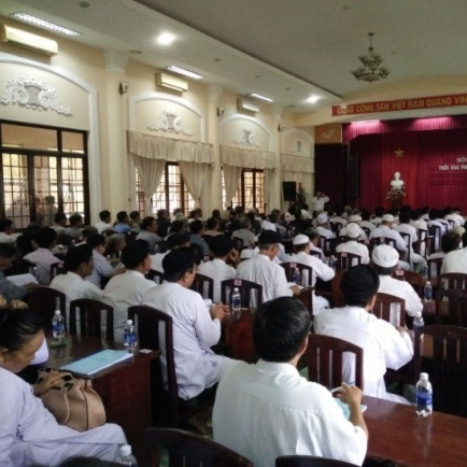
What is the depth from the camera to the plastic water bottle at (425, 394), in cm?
191.2
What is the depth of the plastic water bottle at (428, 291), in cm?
398.0
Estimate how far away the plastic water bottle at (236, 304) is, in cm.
374.2
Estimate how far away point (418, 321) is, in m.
3.39
